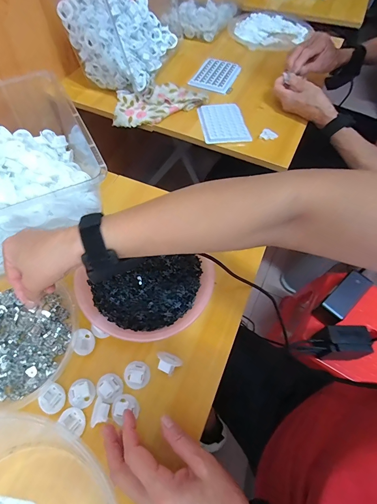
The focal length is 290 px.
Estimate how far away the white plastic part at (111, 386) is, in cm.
35.8
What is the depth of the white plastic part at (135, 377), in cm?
36.3
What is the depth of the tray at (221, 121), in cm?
64.2
